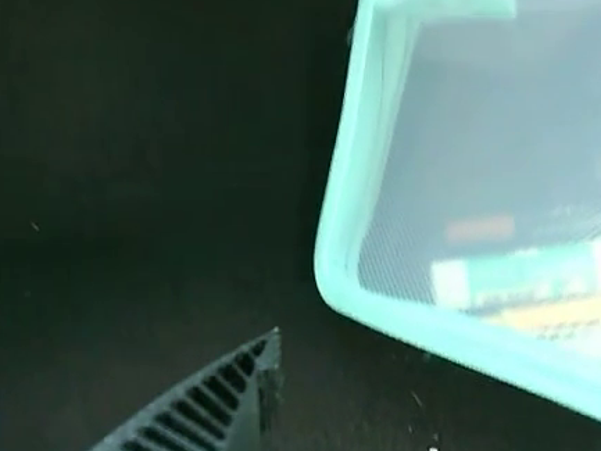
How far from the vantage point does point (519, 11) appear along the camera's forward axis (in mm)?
251

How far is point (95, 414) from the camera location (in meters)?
0.25

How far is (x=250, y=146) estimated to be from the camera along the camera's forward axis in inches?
9.99

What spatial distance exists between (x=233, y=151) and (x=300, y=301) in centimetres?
6.5

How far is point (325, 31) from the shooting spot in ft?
0.83

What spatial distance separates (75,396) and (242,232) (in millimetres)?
94

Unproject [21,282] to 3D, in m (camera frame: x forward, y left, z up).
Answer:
(0.261, 0.113, -0.023)

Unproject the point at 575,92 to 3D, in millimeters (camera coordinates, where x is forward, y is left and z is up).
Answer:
(247, -108, 52)

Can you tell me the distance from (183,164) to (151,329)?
68 mm

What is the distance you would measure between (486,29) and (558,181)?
0.219ft

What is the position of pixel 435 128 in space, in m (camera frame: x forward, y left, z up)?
(0.253, -0.054, 0.039)

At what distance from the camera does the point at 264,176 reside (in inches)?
9.95

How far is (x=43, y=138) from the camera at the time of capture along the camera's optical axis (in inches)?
10.34

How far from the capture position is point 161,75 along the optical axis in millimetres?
259

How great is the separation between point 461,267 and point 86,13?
182 mm

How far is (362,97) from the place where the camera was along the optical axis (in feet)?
0.83

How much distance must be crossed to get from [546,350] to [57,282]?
195 millimetres

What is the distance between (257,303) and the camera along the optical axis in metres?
0.25
